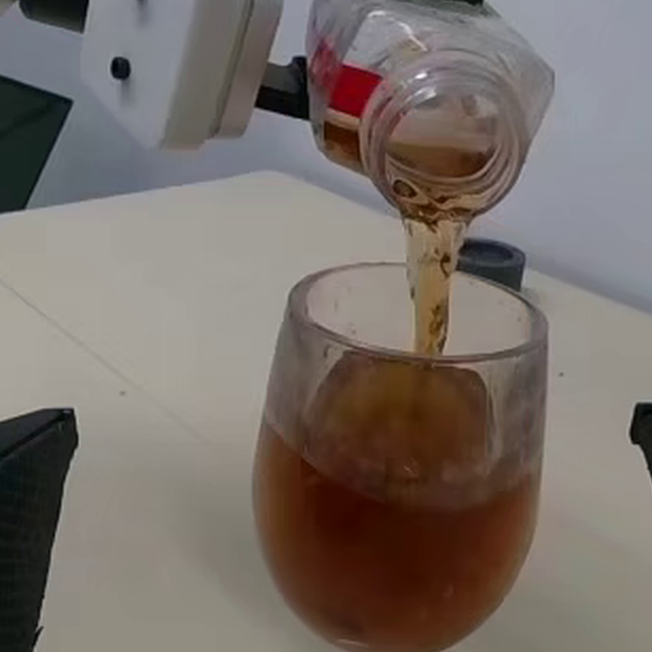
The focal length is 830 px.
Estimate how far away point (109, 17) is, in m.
0.19
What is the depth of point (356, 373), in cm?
17.3
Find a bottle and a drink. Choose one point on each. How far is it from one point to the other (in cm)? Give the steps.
Bottle: at (426, 92), depth ≈ 18.2 cm
Drink: at (394, 519), depth ≈ 17.5 cm
Gap in the image plane ≈ 9.3 cm
Depth gap = 18.2 - 17.5 = 0.7 cm
Straight-line distance = √(gap in the image plane² + depth gap²) = √(9.3² + 0.7²) = 9.3 cm
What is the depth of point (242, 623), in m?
0.32
